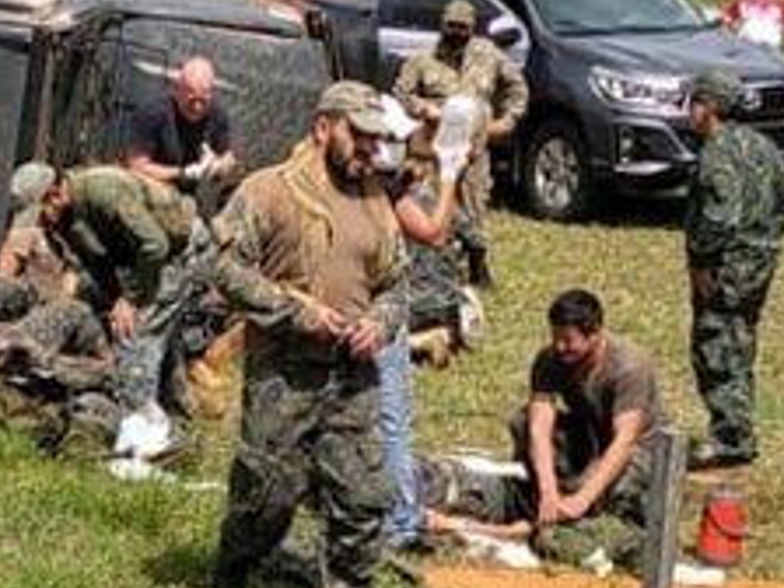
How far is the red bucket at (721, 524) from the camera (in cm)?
770.3
